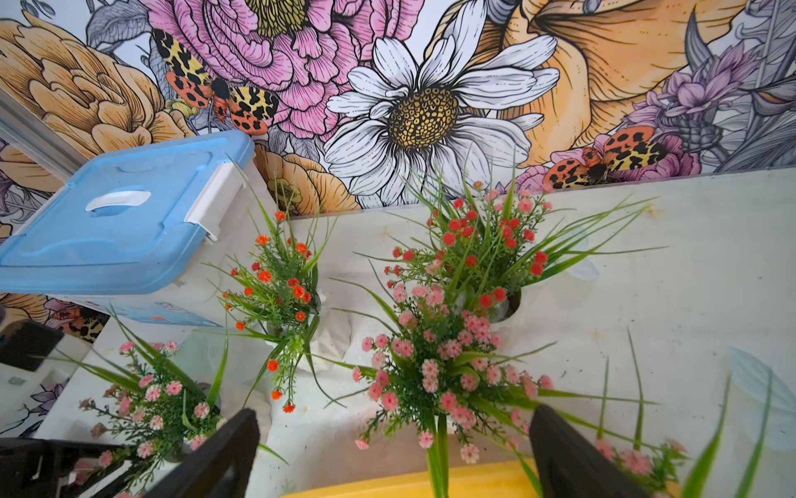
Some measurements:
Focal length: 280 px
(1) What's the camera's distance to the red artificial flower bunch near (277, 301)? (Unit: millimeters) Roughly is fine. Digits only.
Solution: 265
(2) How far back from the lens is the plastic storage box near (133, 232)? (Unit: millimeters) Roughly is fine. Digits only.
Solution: 321
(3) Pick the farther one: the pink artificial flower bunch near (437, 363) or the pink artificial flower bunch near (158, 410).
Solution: pink artificial flower bunch near (158, 410)
